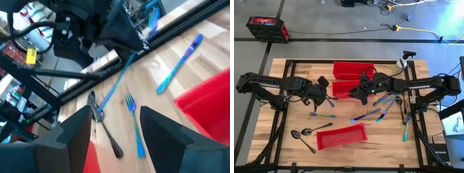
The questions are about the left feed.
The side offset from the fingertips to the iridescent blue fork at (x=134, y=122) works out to 0.07 meters right.
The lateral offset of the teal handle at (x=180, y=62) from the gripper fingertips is 0.20 meters right.
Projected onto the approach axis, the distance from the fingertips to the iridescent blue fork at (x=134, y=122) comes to 0.24 meters.
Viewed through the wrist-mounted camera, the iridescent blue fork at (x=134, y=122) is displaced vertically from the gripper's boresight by 0.17 meters down.
